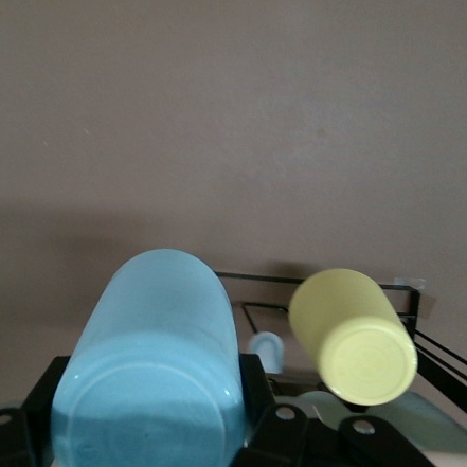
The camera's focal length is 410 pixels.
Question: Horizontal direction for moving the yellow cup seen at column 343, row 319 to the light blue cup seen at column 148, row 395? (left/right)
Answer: Left

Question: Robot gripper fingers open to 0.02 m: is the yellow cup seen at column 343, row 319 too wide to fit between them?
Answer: Yes

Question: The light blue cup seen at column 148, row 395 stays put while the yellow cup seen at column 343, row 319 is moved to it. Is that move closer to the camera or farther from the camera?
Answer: Closer

